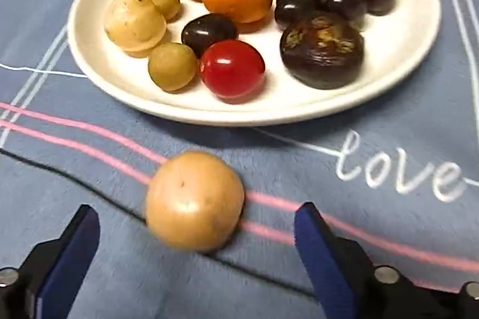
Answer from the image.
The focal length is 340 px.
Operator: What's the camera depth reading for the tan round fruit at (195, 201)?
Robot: 13.2 centimeters
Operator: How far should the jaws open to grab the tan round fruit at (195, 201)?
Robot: 4.2 centimeters
